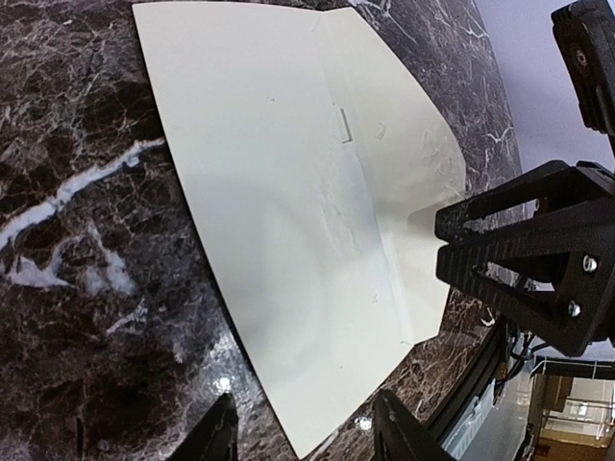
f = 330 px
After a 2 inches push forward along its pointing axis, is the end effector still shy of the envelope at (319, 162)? yes
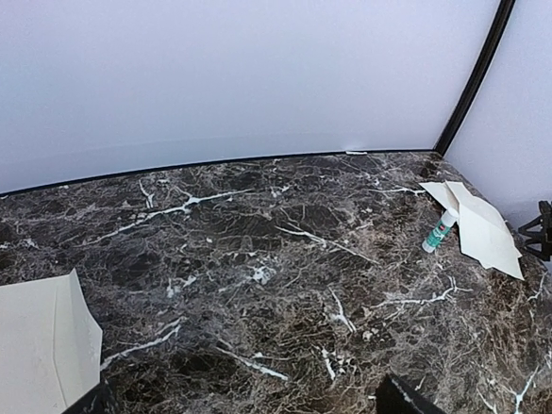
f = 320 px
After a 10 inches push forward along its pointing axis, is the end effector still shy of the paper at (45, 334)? no
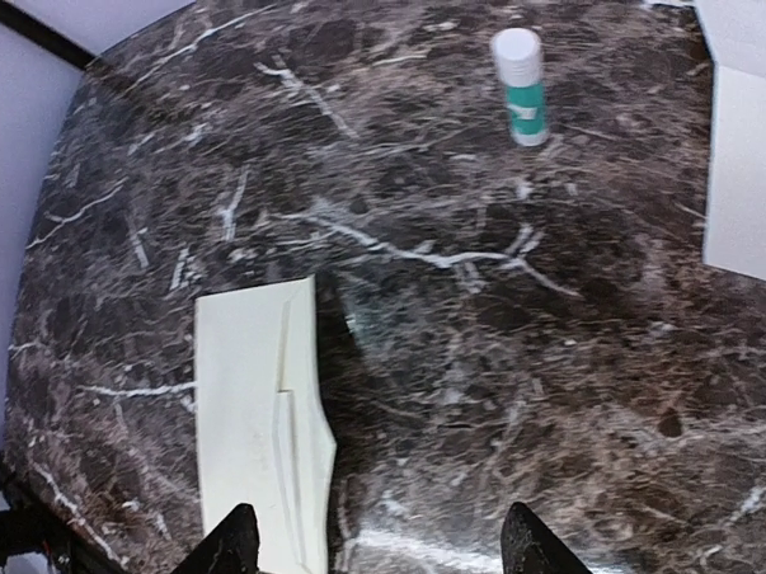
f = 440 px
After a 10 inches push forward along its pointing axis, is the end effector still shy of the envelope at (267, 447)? no
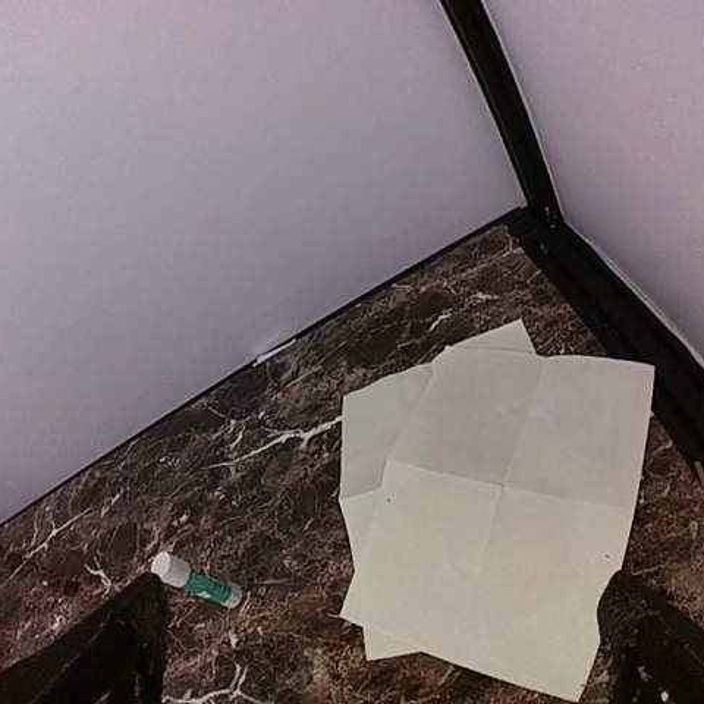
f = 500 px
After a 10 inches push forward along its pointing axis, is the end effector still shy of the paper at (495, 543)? no
